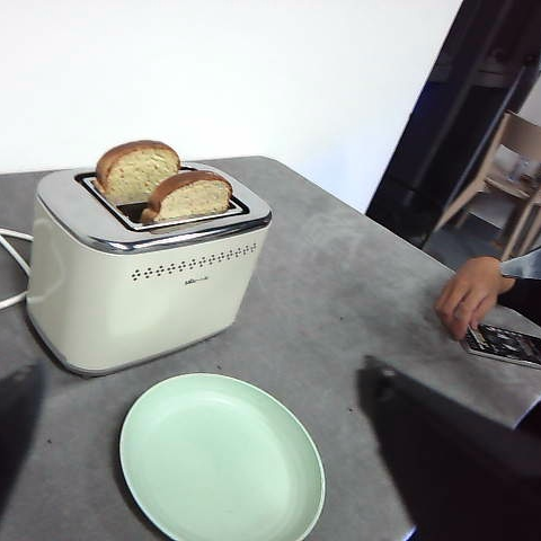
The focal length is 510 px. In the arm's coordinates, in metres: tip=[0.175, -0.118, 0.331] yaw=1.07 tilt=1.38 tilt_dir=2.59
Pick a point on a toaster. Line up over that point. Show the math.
Toaster: at (141, 269)
Going straight down, the gripper lands: below the picture
Gap right in the picture ≈ -0.019 m
Gap up in the picture ≈ 0.308 m
Picture right, in the arm's axes = (cos(yaw), sin(yaw)) = (cos(1.07), sin(1.07)) = (0.480, 0.877)
Picture up, in the arm's axes = (-sin(yaw), cos(yaw)) = (-0.877, 0.480)
Move = gap right · picture right + gap up · picture up = -0.019 · (0.480, 0.877) + 0.308 · (-0.877, 0.480) = (-0.279, 0.131) m
New position = tip + move = (0.175, -0.118) + (-0.279, 0.131) = (-0.104, 0.013) m
Length of the move = √((-0.279)² + 0.131²) = 0.308 m
Lined up to begin with (within 0.02 m)? 0.308 ≥ 0.02, so no
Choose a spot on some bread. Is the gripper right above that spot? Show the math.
Bread: at (138, 170)
Going straight down, the gripper lands: below the picture
Gap right in the picture ≈ -0.043 m
Gap up in the picture ≈ 0.418 m
Picture right, in the arm's axes = (cos(yaw), sin(yaw)) = (cos(1.07), sin(1.07)) = (0.480, 0.877)
Picture up, in the arm's axes = (-sin(yaw), cos(yaw)) = (-0.877, 0.480)
Move = gap right · picture right + gap up · picture up = -0.043 · (0.480, 0.877) + 0.418 · (-0.877, 0.480) = (-0.387, 0.163) m
New position = tip + move = (0.175, -0.118) + (-0.387, 0.163) = (-0.212, 0.045) m
Length of the move = √((-0.387)² + 0.163²) = 0.420 m
Lined up (within 0.02 m)? 0.420 ≥ 0.02, so no
